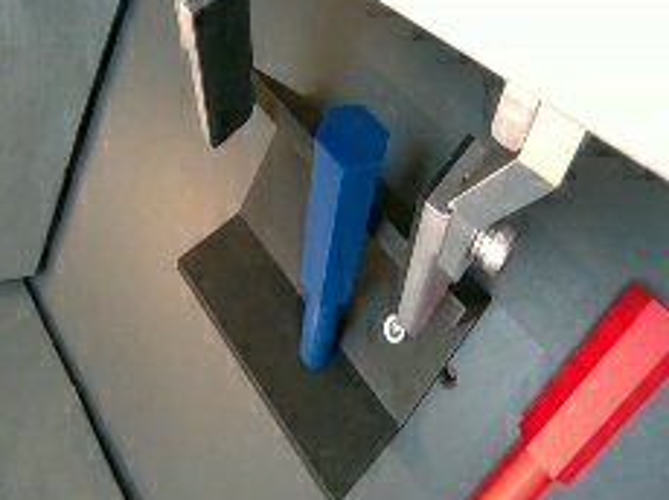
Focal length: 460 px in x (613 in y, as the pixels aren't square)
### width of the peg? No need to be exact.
2 centimeters

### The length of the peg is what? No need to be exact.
10 centimeters

